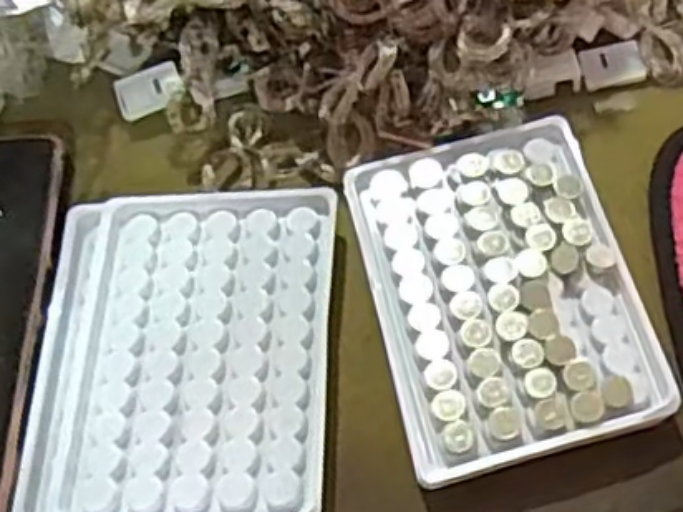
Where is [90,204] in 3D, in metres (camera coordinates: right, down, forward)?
(-0.100, -0.021, 0.406)

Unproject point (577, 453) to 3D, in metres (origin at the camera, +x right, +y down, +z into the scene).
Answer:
(0.085, 0.071, 0.344)

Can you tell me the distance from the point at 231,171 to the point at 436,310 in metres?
0.114

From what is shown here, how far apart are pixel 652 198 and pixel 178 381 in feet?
0.648

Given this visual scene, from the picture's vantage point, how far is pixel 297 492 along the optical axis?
1.121 feet

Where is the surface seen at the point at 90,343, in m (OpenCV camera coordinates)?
(-0.094, 0.033, 0.382)

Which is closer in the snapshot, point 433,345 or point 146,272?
point 433,345

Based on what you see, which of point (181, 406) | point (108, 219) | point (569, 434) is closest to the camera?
point (569, 434)

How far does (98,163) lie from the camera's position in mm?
431

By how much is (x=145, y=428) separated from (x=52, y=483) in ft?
0.120

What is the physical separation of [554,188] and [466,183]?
35mm

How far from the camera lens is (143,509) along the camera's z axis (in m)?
0.350

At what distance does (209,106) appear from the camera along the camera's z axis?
41.4 centimetres

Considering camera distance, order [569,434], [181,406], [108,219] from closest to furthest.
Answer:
[569,434]
[181,406]
[108,219]

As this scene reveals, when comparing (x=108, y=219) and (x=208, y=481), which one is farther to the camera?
(x=108, y=219)

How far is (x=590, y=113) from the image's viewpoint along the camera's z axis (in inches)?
15.95

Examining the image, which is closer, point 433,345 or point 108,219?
point 433,345

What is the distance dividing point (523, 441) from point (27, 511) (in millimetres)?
175

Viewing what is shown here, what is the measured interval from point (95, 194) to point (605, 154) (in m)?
0.215

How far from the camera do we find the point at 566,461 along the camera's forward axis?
344mm

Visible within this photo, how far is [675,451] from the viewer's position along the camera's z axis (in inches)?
13.25

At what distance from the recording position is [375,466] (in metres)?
0.352

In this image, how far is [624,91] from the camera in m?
0.408
